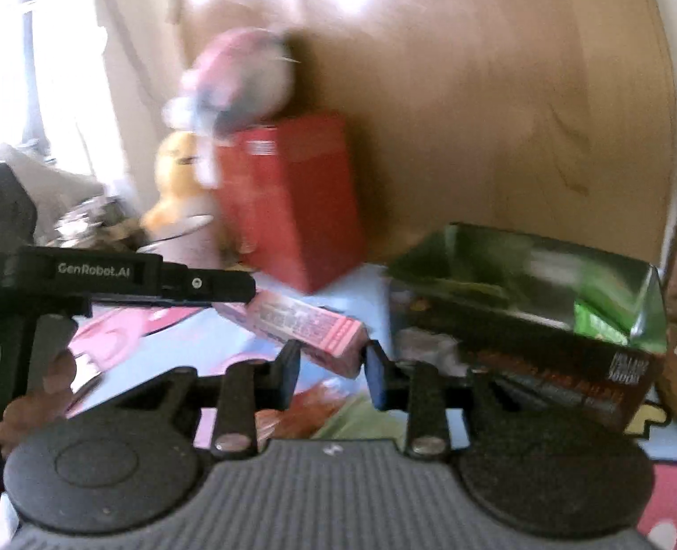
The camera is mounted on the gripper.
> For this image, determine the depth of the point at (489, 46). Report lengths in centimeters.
around 22.4 centimeters
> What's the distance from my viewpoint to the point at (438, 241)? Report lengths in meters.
around 0.274 meters
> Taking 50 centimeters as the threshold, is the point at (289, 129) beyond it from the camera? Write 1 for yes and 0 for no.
0
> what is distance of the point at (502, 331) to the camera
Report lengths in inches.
around 6.2 inches
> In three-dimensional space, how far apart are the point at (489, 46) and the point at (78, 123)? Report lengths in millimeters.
around 1149 millimeters
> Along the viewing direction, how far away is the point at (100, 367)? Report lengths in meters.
around 0.309 meters
